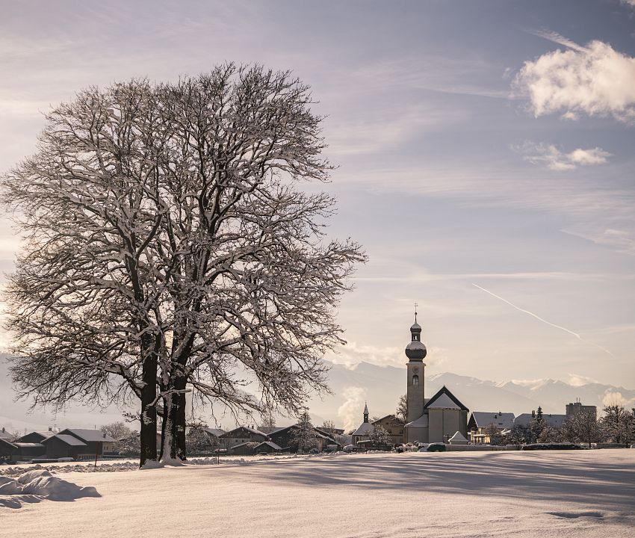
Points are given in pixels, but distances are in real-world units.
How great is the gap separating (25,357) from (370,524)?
709 inches

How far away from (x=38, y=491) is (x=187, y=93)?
50.7 ft

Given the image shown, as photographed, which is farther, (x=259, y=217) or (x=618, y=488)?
(x=259, y=217)

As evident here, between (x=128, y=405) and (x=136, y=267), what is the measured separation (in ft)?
16.9

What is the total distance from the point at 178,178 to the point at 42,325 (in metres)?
6.32

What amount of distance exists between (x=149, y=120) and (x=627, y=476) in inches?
665

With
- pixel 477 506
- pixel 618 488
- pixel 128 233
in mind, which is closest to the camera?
pixel 477 506

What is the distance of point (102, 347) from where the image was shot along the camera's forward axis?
75.4 ft

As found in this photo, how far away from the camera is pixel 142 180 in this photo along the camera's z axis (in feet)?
73.8

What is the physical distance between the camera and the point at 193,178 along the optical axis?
2319cm

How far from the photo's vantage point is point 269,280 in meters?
21.3

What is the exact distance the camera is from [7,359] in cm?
2295

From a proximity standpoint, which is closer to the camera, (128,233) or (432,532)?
(432,532)

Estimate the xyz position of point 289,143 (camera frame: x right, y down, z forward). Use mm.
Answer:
(-974, -4350, 24250)

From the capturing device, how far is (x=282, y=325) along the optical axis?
22422 mm

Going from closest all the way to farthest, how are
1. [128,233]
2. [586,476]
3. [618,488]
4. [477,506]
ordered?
[477,506] → [618,488] → [586,476] → [128,233]

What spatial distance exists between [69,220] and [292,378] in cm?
883

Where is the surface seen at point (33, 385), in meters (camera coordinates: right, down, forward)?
(-9.52, 3.91, 23.36)

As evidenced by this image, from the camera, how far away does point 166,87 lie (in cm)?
2350

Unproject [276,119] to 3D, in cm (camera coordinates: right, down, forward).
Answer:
(-142, -511, 2381)

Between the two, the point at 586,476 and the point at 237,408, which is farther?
the point at 237,408

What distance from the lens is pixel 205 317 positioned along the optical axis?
20547 millimetres

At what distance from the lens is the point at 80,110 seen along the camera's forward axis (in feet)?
75.6
